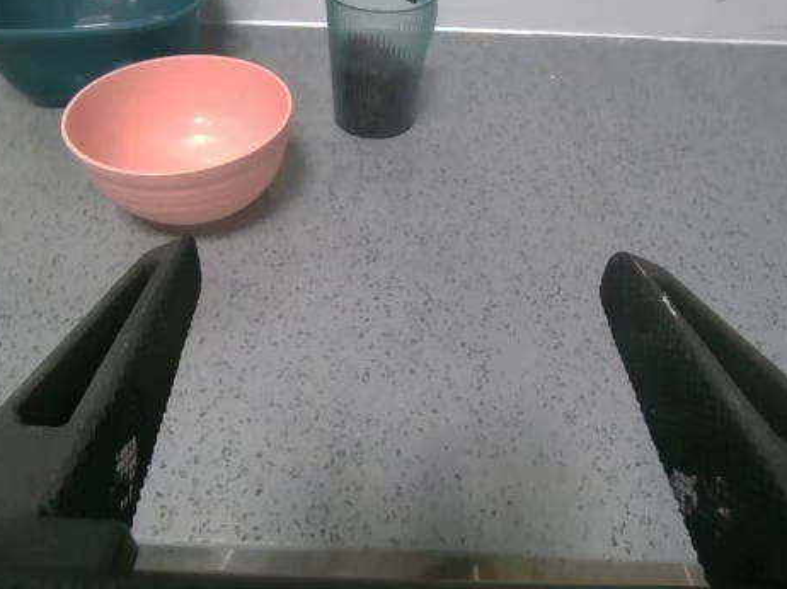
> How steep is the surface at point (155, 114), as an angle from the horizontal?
73°.
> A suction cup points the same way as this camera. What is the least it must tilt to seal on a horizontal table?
42°.
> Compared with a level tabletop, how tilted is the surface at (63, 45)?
69°.
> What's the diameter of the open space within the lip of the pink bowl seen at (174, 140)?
5.4 in.
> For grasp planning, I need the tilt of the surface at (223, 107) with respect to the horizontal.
68°.
